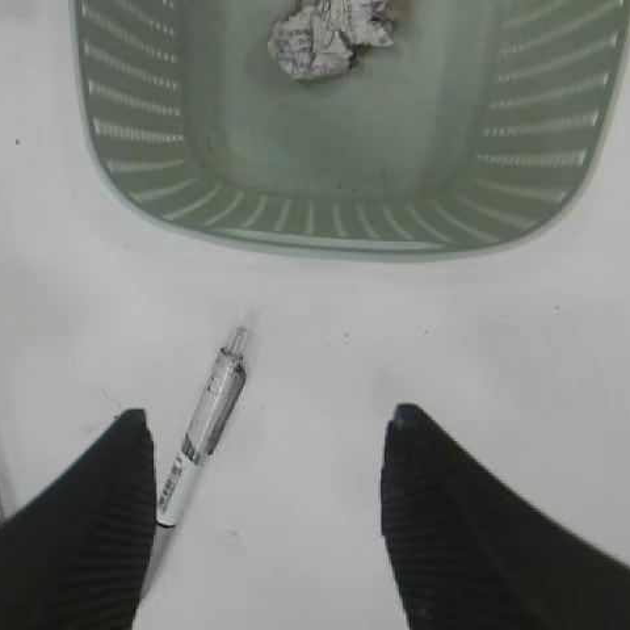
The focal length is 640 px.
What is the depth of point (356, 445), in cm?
28.9
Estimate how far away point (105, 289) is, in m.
0.286
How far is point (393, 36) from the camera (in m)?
0.258
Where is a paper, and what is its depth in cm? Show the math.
Pixel: (315, 42)
Edges: (269, 40), (391, 40)
Size in pixels = 391 - 269 = 122 px
Actual size ≈ 4.6 cm
Depth = focal length · actual size / size in pixels = 640 · 4.6 / 122 = 24.1 cm
